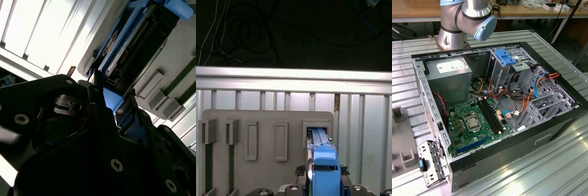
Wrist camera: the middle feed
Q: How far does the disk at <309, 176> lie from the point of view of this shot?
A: Close to 13.7 centimetres.
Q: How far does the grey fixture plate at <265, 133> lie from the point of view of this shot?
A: Close to 28.0 centimetres.
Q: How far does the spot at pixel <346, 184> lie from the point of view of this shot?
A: Close to 12.2 centimetres.
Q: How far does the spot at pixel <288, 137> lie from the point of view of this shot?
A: Close to 27.7 centimetres.
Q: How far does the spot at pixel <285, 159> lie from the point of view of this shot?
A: Close to 26.8 centimetres.
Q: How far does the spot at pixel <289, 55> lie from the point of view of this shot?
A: Close to 110.7 centimetres.
